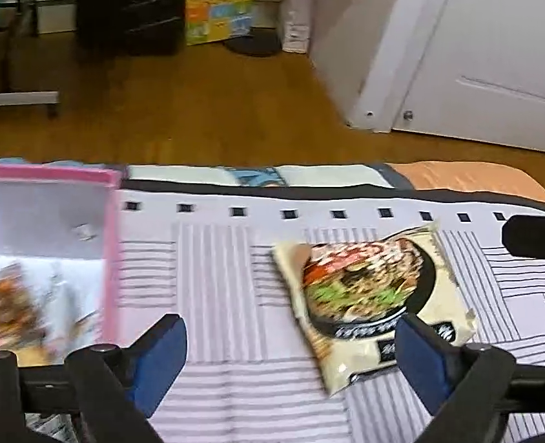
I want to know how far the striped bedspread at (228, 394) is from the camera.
0.358 meters
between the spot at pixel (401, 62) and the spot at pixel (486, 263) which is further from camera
the spot at pixel (401, 62)
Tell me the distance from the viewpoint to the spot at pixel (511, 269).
0.508 meters
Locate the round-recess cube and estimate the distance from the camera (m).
not in view
